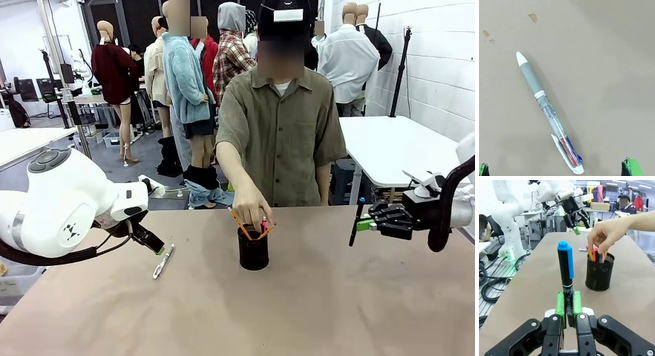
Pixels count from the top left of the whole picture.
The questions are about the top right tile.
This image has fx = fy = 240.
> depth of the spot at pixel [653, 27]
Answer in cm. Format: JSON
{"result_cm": 25.7}
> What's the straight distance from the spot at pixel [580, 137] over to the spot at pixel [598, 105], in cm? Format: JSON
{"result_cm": 3.7}
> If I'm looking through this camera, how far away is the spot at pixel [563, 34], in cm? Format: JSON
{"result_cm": 26.1}
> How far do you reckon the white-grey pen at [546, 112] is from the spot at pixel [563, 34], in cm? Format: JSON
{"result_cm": 8.7}
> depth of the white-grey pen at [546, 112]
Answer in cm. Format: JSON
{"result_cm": 24.1}
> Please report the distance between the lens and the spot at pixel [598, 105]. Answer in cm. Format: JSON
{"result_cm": 24.6}
